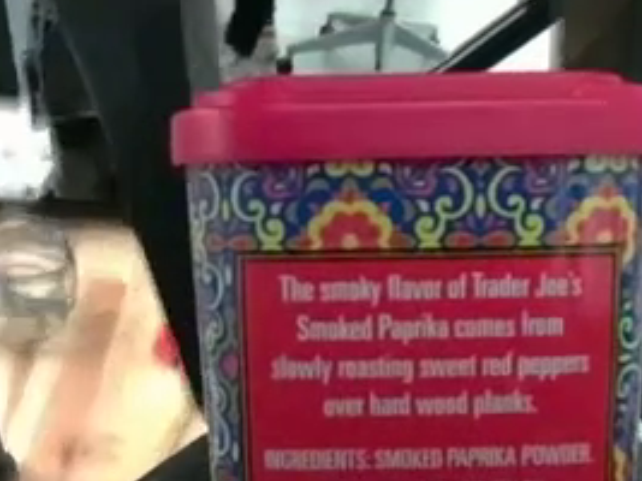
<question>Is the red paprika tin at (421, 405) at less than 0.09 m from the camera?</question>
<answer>Yes.</answer>
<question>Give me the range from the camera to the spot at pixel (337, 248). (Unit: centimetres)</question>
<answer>6.6 cm.</answer>
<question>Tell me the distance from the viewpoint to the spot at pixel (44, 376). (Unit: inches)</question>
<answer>19.0 in.</answer>
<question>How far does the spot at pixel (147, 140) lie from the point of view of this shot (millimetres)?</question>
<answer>96 mm.</answer>
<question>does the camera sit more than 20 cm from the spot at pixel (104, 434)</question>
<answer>Yes.</answer>
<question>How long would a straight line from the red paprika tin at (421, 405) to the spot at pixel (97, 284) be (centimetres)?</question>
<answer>52.1 cm.</answer>
